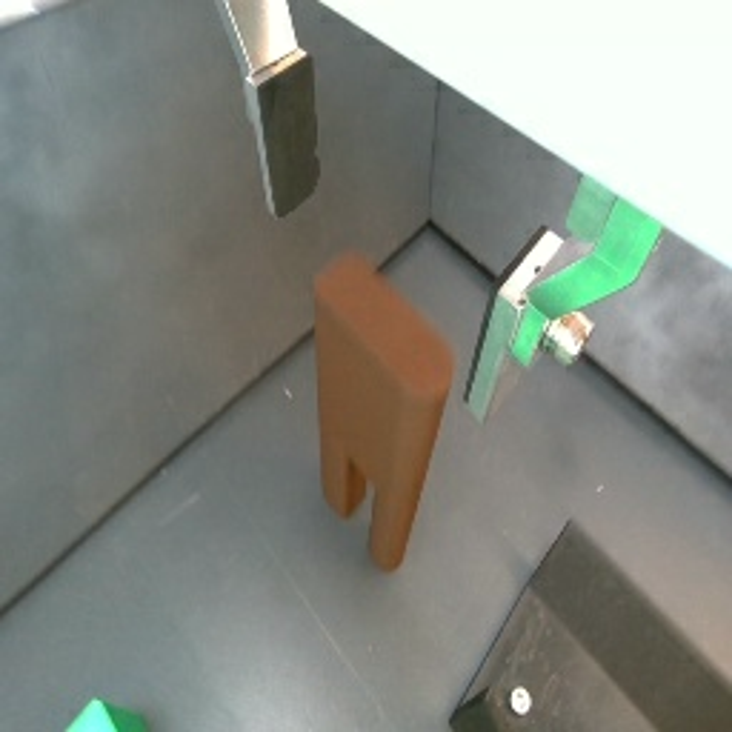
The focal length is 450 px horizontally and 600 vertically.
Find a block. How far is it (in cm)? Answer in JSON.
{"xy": [384, 376], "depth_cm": 16.4}
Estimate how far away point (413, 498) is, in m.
0.215
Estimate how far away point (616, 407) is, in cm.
33.9
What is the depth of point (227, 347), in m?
0.319
